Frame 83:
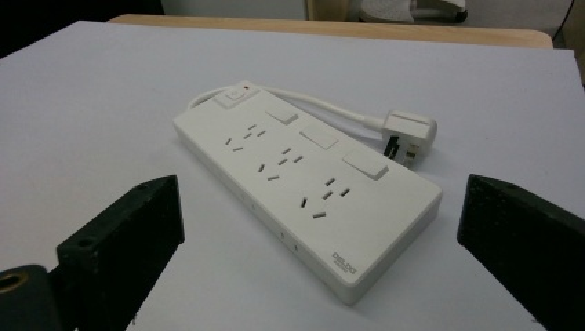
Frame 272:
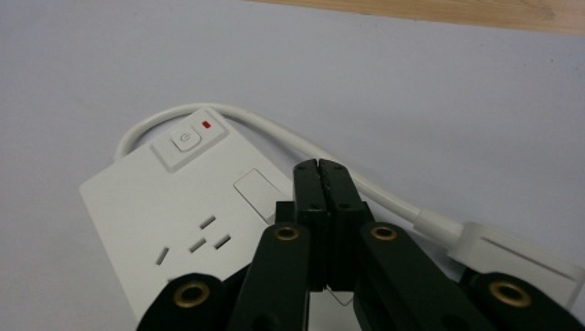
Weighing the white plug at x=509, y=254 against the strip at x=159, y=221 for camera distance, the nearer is the white plug.
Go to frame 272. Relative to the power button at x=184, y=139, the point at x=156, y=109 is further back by 2.5 inches.
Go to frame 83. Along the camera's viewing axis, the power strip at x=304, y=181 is 7.8 inches out.
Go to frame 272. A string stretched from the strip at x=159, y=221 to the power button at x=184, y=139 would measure 1.9 inches.
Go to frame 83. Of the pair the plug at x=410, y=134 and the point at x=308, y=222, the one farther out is the plug at x=410, y=134.
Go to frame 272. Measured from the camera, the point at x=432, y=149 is 6.8 inches away.
